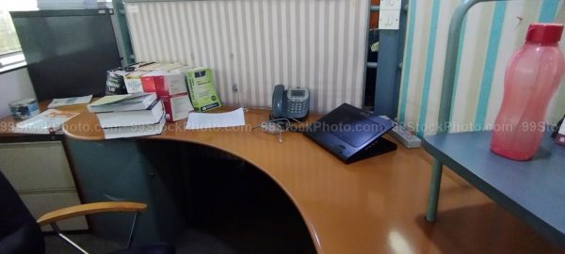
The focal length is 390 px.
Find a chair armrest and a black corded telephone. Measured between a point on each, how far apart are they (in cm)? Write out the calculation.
Chair armrest: pixel (89, 211), depth ≈ 143.3 cm
Black corded telephone: pixel (290, 103), depth ≈ 196.2 cm
Gap across the image ≈ 86.5 cm
Depth gap = 196.2 − 143.3 = 52.9 cm
Distance = √(gap across the image² + depth gap²) = √(86.5² + 52.9²) = 101.4 cm
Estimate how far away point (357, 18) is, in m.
1.846
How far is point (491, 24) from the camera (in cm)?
130.3
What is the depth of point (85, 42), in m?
2.280
